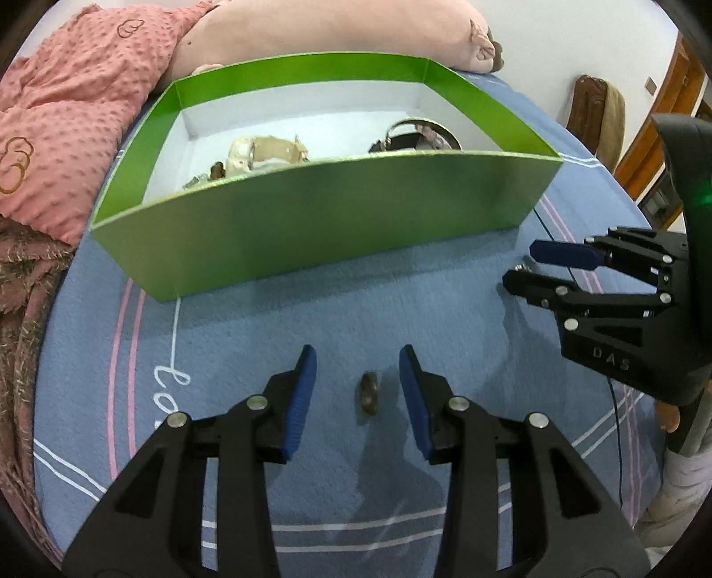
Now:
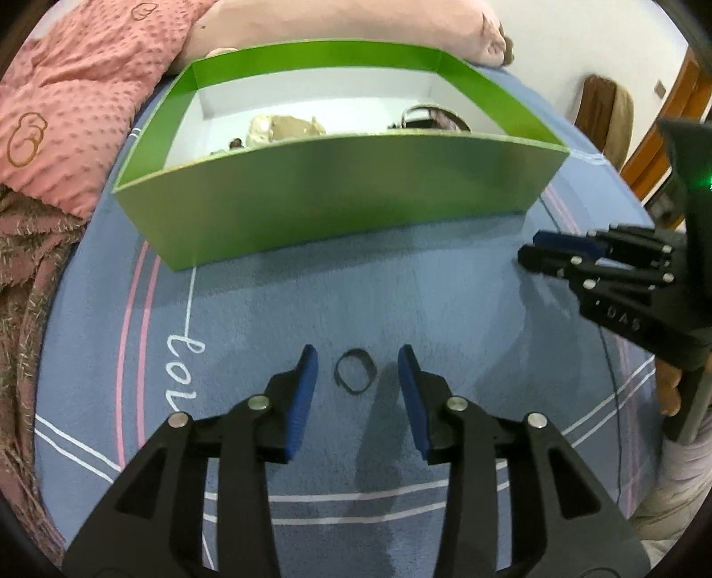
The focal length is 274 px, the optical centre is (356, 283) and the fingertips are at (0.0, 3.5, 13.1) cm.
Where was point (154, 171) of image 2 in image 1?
[132, 206]
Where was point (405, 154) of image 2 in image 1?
[394, 176]
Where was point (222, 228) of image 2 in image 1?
[203, 262]
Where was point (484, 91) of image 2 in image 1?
[473, 100]
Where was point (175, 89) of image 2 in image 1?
[156, 111]
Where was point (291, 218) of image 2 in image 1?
[272, 250]
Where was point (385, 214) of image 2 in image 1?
[372, 238]
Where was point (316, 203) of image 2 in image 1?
[301, 230]
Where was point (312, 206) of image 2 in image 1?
[297, 234]
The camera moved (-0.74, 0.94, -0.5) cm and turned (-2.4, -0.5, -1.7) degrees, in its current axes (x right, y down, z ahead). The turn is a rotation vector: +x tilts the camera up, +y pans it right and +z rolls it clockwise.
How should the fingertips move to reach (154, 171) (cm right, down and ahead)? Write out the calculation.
Same point in image 1: (132, 206)
Lens distortion: too large to triangulate
Depth ≈ 11.9 cm
Right of the camera ≈ -12.0 cm
Down from the camera ≈ -6.6 cm
From the fingertips = (right, down, depth) − fingertips = (-12.0, -6.6, 11.9) − (0.0, 3.5, 13.1) = (-12.0, -10.1, -1.2) cm
Would closing now pinch that exact spot? no
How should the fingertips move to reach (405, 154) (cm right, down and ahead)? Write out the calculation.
Same point in image 1: (394, 176)
Lens distortion: too large to triangulate
Depth ≈ 11.7 cm
Right of the camera ≈ 2.3 cm
Down from the camera ≈ -6.0 cm
From the fingertips = (right, down, depth) − fingertips = (2.3, -6.0, 11.7) − (0.0, 3.5, 13.1) = (2.3, -9.5, -1.4) cm
Would closing now pinch that exact spot? no
